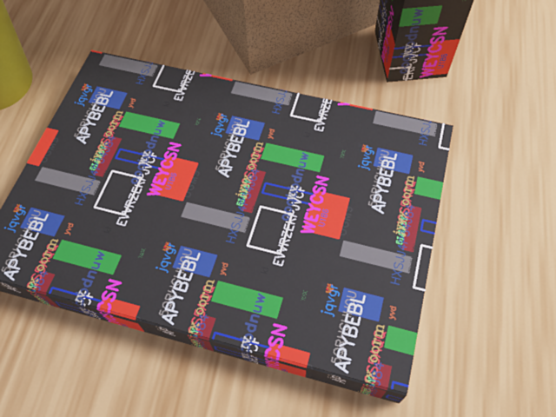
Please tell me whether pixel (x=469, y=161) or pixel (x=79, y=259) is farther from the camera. pixel (x=469, y=161)
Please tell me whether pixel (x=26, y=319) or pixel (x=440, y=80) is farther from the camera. pixel (x=440, y=80)
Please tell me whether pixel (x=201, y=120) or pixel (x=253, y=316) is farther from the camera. pixel (x=201, y=120)
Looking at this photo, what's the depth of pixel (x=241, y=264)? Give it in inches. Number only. 11.3
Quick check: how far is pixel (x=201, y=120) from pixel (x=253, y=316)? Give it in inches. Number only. 4.7
